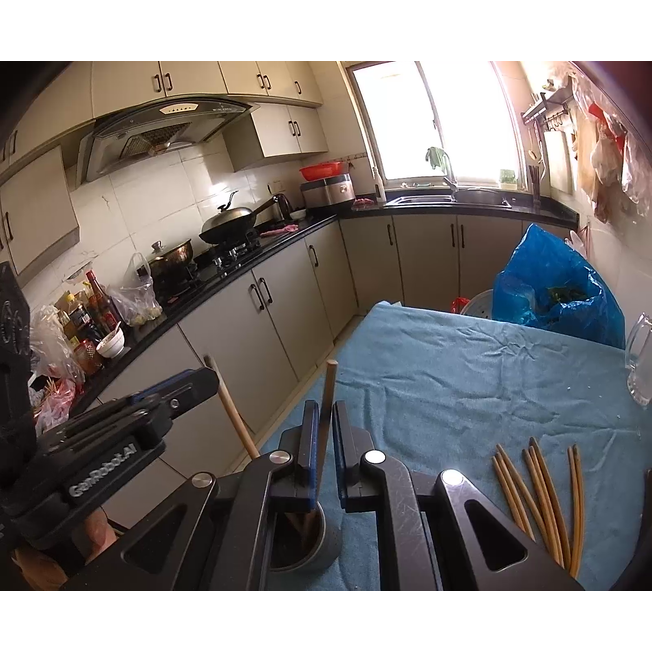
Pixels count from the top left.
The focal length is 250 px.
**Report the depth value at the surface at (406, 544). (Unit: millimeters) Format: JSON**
{"value_mm": 43}

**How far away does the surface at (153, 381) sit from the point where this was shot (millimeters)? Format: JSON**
{"value_mm": 700}

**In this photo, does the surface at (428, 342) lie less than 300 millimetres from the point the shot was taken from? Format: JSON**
{"value": false}

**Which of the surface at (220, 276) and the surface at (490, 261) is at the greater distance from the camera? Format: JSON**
{"value": "surface at (490, 261)"}

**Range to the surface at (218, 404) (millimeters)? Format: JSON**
{"value_mm": 954}

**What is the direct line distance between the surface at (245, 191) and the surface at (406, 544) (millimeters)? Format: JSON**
{"value_mm": 1838}

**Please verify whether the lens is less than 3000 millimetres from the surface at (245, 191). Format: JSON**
{"value": true}

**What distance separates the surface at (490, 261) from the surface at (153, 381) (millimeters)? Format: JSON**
{"value_mm": 1615}

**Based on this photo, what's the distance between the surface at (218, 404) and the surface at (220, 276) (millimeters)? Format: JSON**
{"value_mm": 522}

